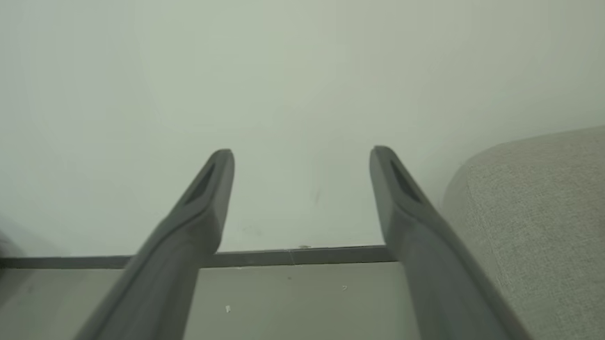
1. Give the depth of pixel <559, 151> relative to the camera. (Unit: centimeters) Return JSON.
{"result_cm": 35.8}
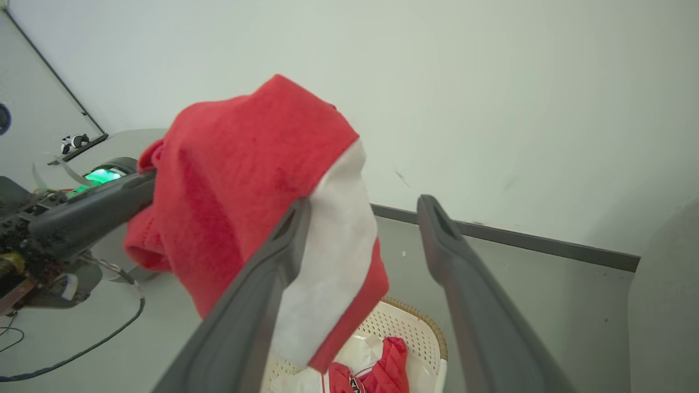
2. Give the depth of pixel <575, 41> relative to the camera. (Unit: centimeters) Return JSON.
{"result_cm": 33.7}
